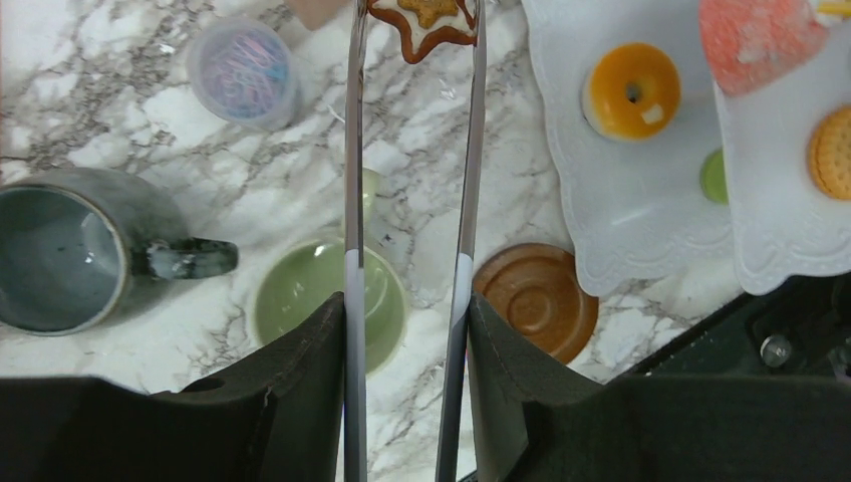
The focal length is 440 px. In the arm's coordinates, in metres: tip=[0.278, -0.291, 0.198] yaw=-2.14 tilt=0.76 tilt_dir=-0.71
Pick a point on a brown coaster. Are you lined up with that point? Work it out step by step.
Brown coaster: pixel (537, 297)
Where the gripper would land if it went straight down: (385, 242)
Error right in the image ≈ 0.120 m
Error up in the image ≈ -0.045 m
Image right, in the arm's axes = (cos(yaw), sin(yaw)) = (cos(-2.14), sin(-2.14)) = (-0.539, -0.842)
Image up, in the arm's axes = (-sin(yaw), cos(yaw)) = (0.842, -0.539)
Move = error right · image right + error up · image up = 0.120 · (-0.539, -0.842) + (-0.045) · (0.842, -0.539) = (-0.103, -0.077) m
Goal = tip + move = (0.278, -0.291) + (-0.103, -0.077) = (0.175, -0.368) m
Length of the move = √((-0.103)² + (-0.077)²) = 0.129 m
Lined up (within 0.02 m)? 0.129 ≥ 0.02, so no
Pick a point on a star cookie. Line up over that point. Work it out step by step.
Star cookie: pixel (428, 20)
Where the gripper would land if it went straight down: (385, 242)
Error right in the image ≈ 0.008 m
Error up in the image ≈ 0.094 m
Image right, in the arm's axes = (cos(yaw), sin(yaw)) = (cos(-2.14), sin(-2.14)) = (-0.539, -0.842)
Image up, in the arm's axes = (-sin(yaw), cos(yaw)) = (0.842, -0.539)
Move = error right · image right + error up · image up = 0.008 · (-0.539, -0.842) + 0.094 · (0.842, -0.539) = (0.075, -0.057) m
Goal = tip + move = (0.278, -0.291) + (0.075, -0.057) = (0.353, -0.348) m
Length of the move = √(0.075² + (-0.057)²) = 0.094 m
Lined up before moving (within 0.02 m)? 0.094 ≥ 0.02, so no
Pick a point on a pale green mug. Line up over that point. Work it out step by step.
Pale green mug: pixel (301, 301)
Where the gripper would land if it went straight down: (385, 242)
Error right in the image ≈ -0.058 m
Error up in the image ≈ -0.036 m
Image right, in the arm's axes = (cos(yaw), sin(yaw)) = (cos(-2.14), sin(-2.14)) = (-0.539, -0.842)
Image up, in the arm's axes = (-sin(yaw), cos(yaw)) = (0.842, -0.539)
Move = error right · image right + error up · image up = -0.058 · (-0.539, -0.842) + (-0.036) · (0.842, -0.539) = (0.001, 0.068) m
Goal = tip + move = (0.278, -0.291) + (0.001, 0.068) = (0.279, -0.223) m
Length of the move = √(0.001² + 0.068²) = 0.068 m
Lined up before moving (within 0.02 m)? 0.068 ≥ 0.02, so no
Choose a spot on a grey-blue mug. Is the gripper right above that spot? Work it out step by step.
Grey-blue mug: pixel (59, 256)
Where the gripper would land if it went straight down: (385, 242)
Error right in the image ≈ -0.204 m
Error up in the image ≈ -0.002 m
Image right, in the arm's axes = (cos(yaw), sin(yaw)) = (cos(-2.14), sin(-2.14)) = (-0.539, -0.842)
Image up, in the arm's axes = (-sin(yaw), cos(yaw)) = (0.842, -0.539)
Move = error right · image right + error up · image up = -0.204 · (-0.539, -0.842) + (-0.002) · (0.842, -0.539) = (0.108, 0.173) m
Goal = tip + move = (0.278, -0.291) + (0.108, 0.173) = (0.386, -0.118) m
Length of the move = √(0.108² + 0.173²) = 0.204 m
Lined up (within 0.02 m)? 0.204 ≥ 0.02, so no
